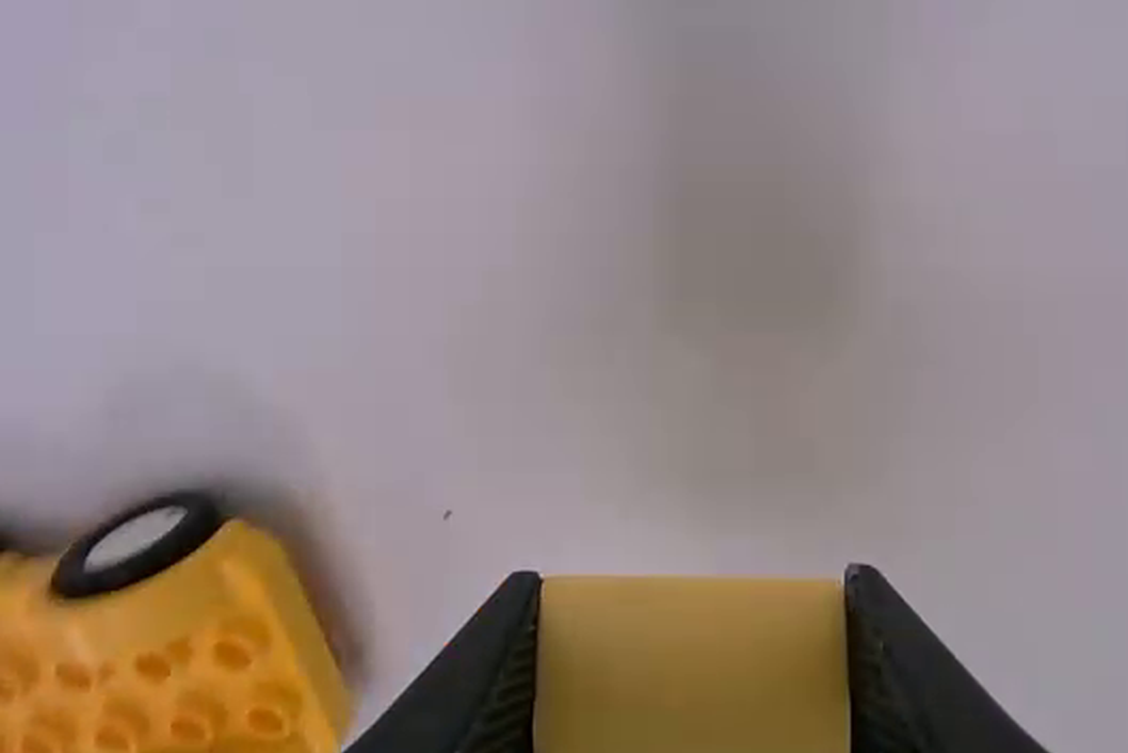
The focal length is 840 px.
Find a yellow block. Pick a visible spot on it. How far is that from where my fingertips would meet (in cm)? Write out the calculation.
Where the fingertips would meet: pixel (691, 617), depth ~ 9.5 cm
Yellow block: pixel (689, 694), depth ~ 8.4 cm
Ahead = object depth - fingertip depth = 8.4 - 9.5 = -1.1 cm
Right of the fingertips ~ 0.0 cm
Down from the fingertips ~ 0.4 cm
Distance = sqrt(ahead**2 + right**2 + down**2) = sqrt((-1.1)**2 + 0.0**2 + 0.4**2) = 1.2 cm
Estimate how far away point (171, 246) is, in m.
0.146
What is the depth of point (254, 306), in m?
0.150
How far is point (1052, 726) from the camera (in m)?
0.179
